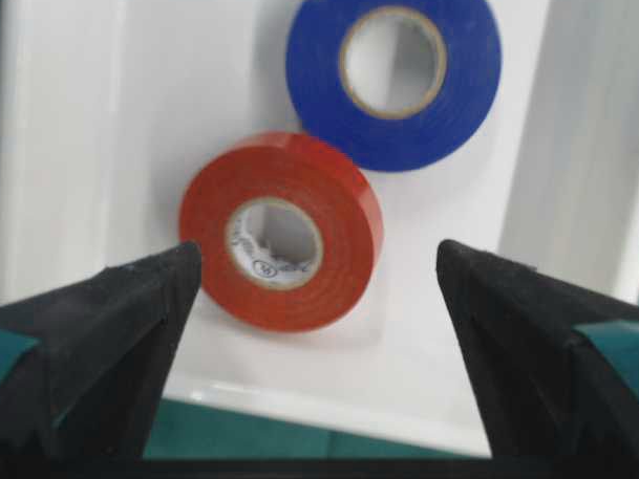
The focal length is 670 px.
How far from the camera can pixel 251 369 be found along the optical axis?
0.273 metres

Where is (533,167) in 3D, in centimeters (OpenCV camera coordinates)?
(8.1, -2.8, 25.5)

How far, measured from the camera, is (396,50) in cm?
24.4

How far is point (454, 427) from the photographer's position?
0.785 feet

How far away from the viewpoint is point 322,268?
23.2 cm

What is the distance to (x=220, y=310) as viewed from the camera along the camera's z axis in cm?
27.1

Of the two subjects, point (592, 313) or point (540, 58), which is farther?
point (540, 58)

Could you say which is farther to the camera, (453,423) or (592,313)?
(453,423)

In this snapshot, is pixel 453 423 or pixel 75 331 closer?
pixel 75 331

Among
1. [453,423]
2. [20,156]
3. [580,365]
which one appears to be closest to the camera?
[580,365]

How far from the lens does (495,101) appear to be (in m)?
0.251

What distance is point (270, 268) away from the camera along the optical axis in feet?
0.818

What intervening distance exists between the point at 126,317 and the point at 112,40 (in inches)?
6.73

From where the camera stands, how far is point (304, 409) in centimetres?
24.0

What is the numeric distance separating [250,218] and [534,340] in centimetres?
17.0

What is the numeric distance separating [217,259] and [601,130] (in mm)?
144

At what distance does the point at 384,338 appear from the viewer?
0.269 metres

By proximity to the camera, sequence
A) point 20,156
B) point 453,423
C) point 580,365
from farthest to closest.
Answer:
point 453,423
point 20,156
point 580,365

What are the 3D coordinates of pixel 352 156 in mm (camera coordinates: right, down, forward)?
(12, -30, 238)

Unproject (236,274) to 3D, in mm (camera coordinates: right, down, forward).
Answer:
(-30, 12, 238)

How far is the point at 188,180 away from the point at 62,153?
0.159ft
